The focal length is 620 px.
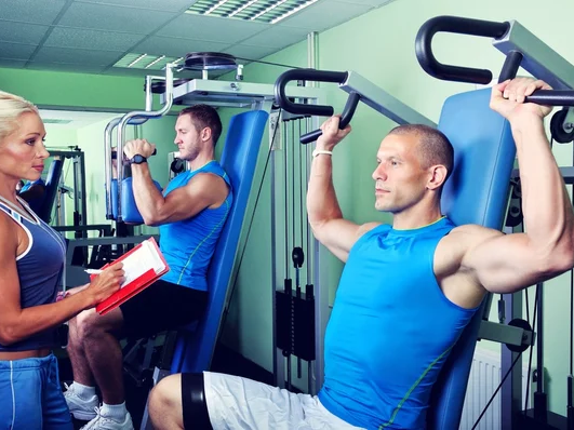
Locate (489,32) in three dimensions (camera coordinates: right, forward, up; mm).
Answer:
(378, 1159, 341)

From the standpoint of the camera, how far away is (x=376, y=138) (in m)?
3.01

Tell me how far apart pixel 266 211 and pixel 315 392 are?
1525mm

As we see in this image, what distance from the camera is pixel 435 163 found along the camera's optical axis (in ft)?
5.00

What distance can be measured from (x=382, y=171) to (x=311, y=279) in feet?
7.05

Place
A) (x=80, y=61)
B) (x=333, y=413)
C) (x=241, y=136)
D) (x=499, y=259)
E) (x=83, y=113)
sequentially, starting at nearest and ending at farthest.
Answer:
(x=499, y=259), (x=333, y=413), (x=241, y=136), (x=80, y=61), (x=83, y=113)

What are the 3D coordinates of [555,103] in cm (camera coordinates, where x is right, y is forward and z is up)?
(48, 111, 20)

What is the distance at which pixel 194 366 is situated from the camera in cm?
237

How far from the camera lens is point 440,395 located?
1.47 m

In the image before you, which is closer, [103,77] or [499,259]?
[499,259]

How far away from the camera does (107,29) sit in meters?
3.41

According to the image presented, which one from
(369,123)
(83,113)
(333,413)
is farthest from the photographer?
(83,113)

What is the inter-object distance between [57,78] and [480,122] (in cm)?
391

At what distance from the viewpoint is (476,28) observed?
3.75ft

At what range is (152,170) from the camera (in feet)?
18.7

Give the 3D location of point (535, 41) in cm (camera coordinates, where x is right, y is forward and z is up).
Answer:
(47, 118, 33)

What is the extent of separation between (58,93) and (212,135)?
8.38 feet

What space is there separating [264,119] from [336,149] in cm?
97

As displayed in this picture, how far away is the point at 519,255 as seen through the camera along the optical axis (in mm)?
1192

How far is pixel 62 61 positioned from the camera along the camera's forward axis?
4.25 metres

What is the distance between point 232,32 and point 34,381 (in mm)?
2570

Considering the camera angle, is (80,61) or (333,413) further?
(80,61)

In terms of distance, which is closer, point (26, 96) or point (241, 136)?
point (241, 136)
